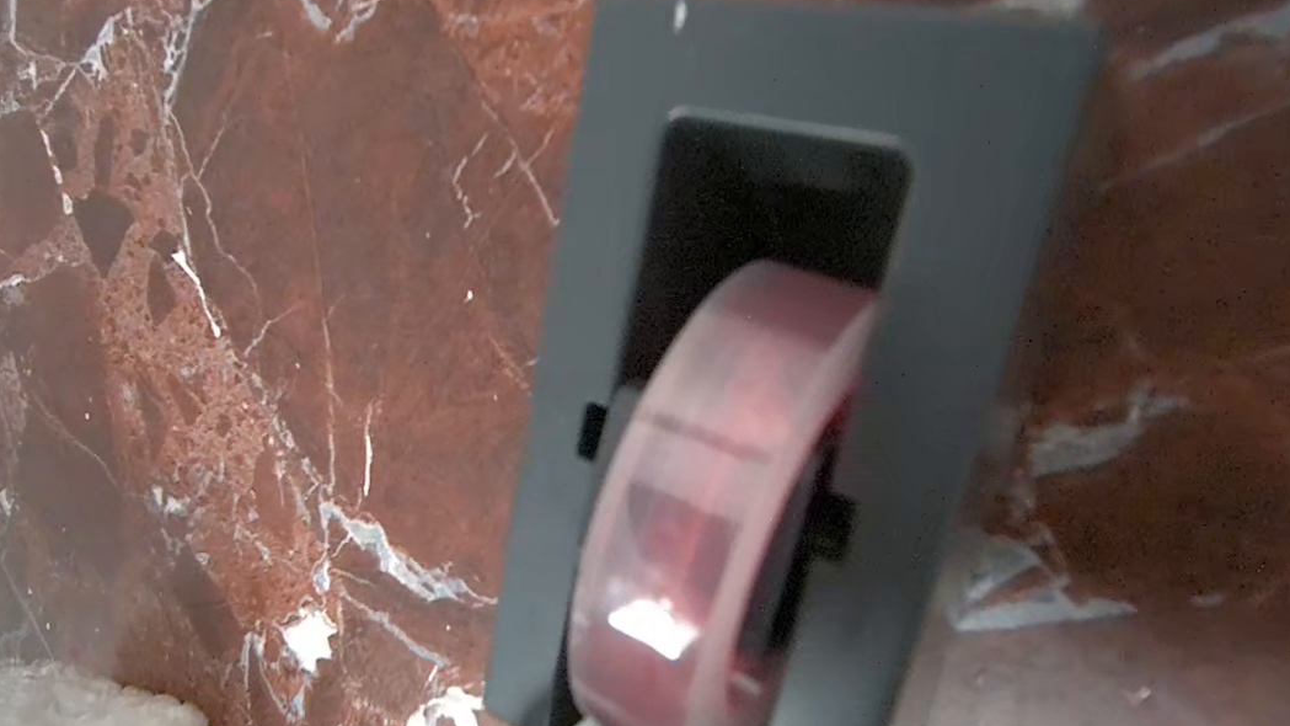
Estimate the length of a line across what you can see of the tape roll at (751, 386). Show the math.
Physical span ≈ 1.6 cm
Opposite edges: (600, 489), (786, 538)
Apparent span = √((786 - 600)² + (538 - 489)²) = 192 px
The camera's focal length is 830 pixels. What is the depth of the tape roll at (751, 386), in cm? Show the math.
Depth = focal length · physical span / apparent span = 830 · 1.6 / 192 = 6.9 cm
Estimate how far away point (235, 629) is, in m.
0.232
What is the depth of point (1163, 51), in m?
0.099
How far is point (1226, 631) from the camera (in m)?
0.103
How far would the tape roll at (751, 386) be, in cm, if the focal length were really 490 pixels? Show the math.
Depth = focal length · physical span / apparent span = 490 · 1.6 / 192 = 4.1 cm
